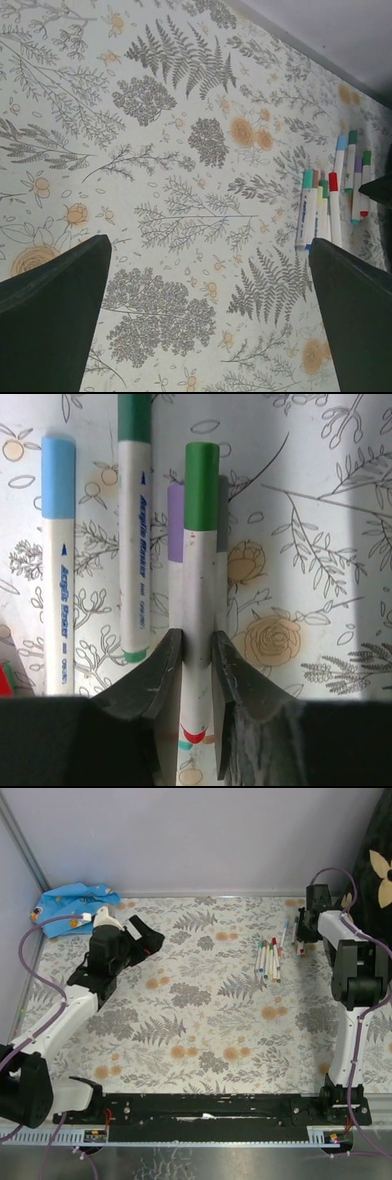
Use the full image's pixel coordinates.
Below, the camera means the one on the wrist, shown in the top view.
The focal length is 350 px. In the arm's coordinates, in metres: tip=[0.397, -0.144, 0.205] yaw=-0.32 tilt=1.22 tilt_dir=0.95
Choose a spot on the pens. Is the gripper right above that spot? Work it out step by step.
Pens: pixel (321, 208)
Going straight down, the gripper lands at: (68, 265)
Gap right in the image ~ 0.347 m
Gap up in the image ~ 0.095 m
Image right, in the arm's axes = (cos(yaw), sin(yaw)) = (cos(-0.32), sin(-0.32)) = (0.949, -0.315)
Image up, in the arm's axes = (-sin(yaw), cos(yaw)) = (0.315, 0.949)
Move = gap right * image right + gap up * image up = 0.347 * (0.949, -0.315) + 0.095 * (0.315, 0.949) = (0.359, -0.019) m
Goal = tip + move = (0.397, -0.144) + (0.359, -0.019) = (0.756, -0.163) m
Length of the move = sqrt(0.359**2 + (-0.019)**2) = 0.360 m
Lined up (within 0.02 m)? 0.360 >= 0.02, so no
